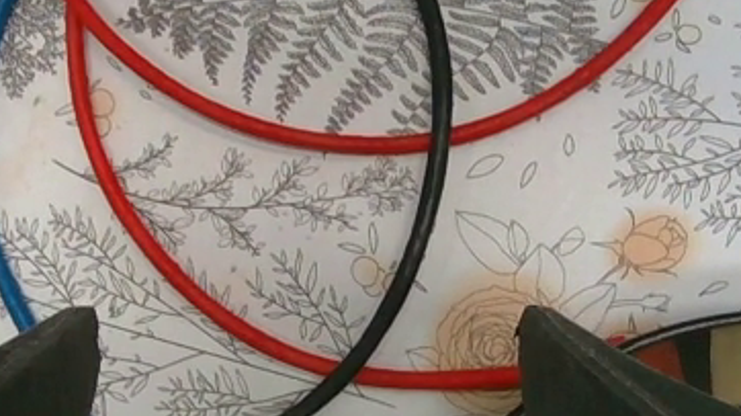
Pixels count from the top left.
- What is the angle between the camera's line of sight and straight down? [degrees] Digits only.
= 5
